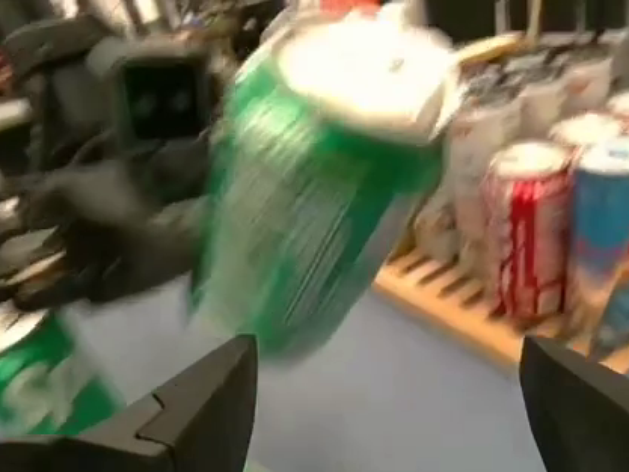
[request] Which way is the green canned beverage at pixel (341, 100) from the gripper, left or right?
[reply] left
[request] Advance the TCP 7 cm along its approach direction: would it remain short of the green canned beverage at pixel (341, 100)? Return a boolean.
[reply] false
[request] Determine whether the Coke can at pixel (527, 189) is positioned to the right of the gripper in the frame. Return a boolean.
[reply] true
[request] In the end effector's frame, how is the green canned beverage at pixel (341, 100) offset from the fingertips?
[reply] left: 12 mm, then up: 53 mm, then forward: 38 mm
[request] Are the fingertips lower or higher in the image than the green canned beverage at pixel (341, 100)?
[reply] lower
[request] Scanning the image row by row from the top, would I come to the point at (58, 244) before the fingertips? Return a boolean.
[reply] true
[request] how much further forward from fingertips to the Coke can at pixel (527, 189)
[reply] approximately 230 mm
